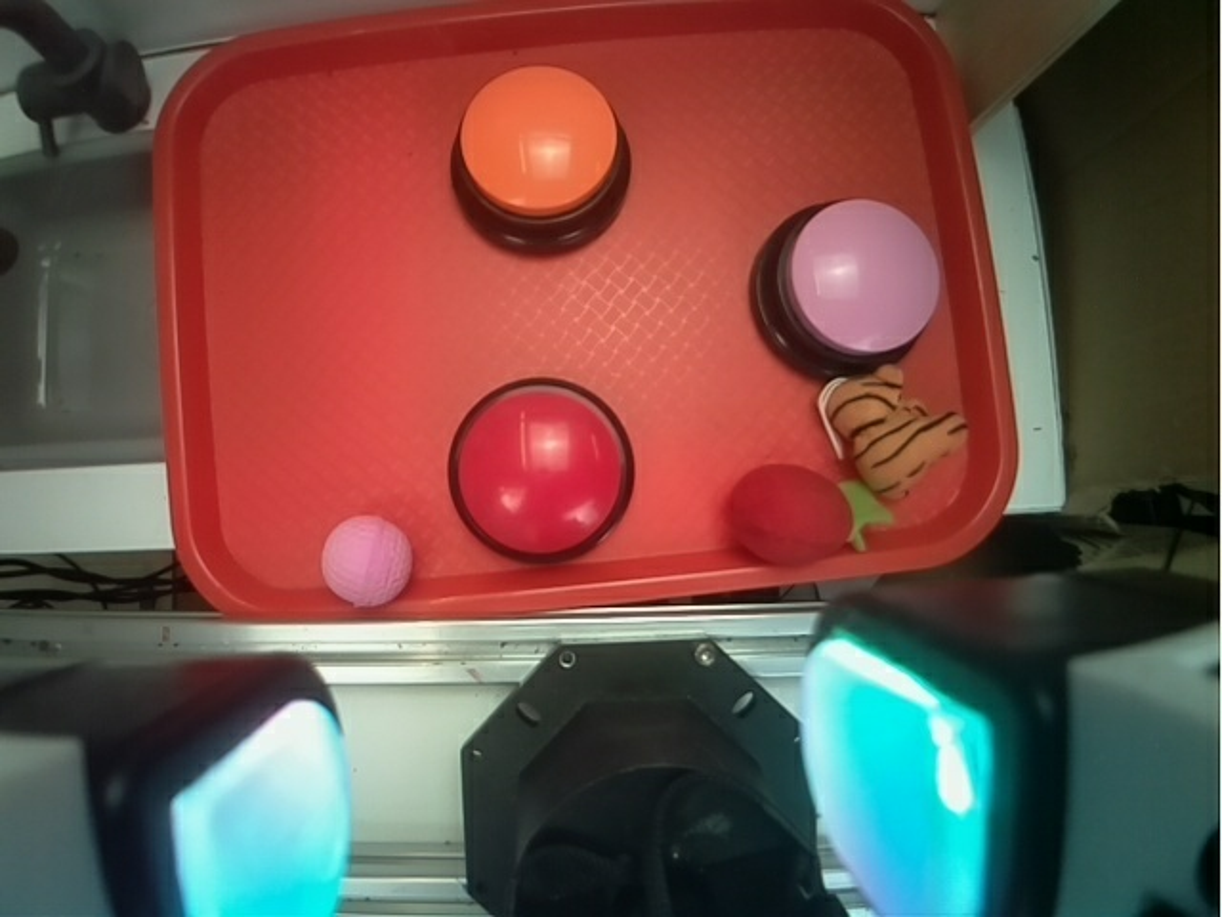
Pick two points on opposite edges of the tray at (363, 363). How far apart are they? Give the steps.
Real span ≈ 41.2 cm
Edges: (164, 341), (990, 263)
Apparent span = √((990 - 164)² + (341 - 263)²) = 830 px
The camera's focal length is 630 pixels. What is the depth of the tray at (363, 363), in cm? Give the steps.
Depth = focal length × real span / apparent span = 630 × 41.2 / 830 = 31.3 cm
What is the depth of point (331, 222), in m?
0.318
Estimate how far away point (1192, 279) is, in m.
0.247
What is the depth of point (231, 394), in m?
0.312
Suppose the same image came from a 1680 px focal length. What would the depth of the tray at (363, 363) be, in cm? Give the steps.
Depth = focal length × real span / apparent span = 1680 × 41.2 / 830 = 83.4 cm
